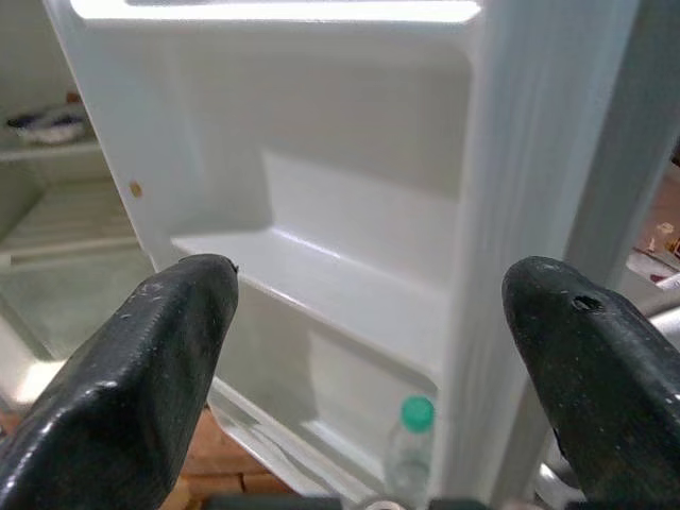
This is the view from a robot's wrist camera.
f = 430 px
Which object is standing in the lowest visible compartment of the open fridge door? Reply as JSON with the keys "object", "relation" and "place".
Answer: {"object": "bottle", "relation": "in", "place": "lowest visible compartment of the fridge door"}
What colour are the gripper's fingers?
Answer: Black
What depth does the camera see the green cap @ (418, 413) at? Answer in millimeters. Just the number.
Answer: 378
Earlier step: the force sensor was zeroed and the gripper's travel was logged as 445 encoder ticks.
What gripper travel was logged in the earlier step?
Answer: 445 encoder ticks
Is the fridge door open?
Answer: Yes, it is open.
